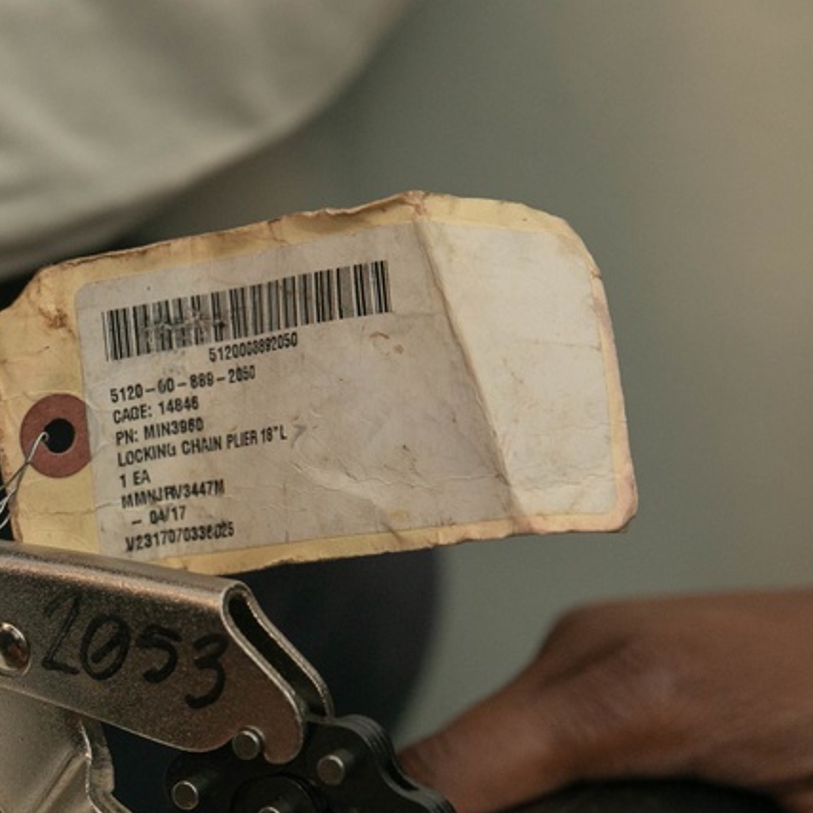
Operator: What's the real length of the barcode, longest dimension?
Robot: Somewhere around 5.5 cm.
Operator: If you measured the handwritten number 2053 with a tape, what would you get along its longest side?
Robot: My estimate is 3.3 cm.
